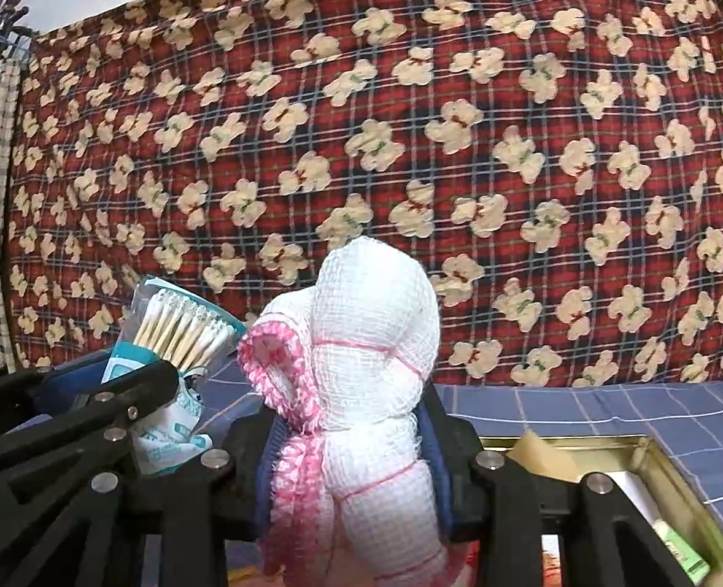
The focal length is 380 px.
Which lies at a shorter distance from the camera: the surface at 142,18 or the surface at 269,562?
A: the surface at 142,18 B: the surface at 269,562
B: the surface at 269,562
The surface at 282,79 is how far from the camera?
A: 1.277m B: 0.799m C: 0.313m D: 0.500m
D: 0.500m
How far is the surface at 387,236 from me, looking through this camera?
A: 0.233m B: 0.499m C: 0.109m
B: 0.499m
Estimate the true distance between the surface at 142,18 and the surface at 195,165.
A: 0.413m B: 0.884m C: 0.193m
A: 0.413m
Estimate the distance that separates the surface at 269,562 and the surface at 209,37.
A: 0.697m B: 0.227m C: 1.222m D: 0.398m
A: 0.697m
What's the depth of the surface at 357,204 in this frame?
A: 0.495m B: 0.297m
A: 0.495m
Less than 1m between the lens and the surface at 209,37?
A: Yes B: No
A: Yes
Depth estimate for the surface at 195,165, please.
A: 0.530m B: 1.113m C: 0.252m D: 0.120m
A: 0.530m
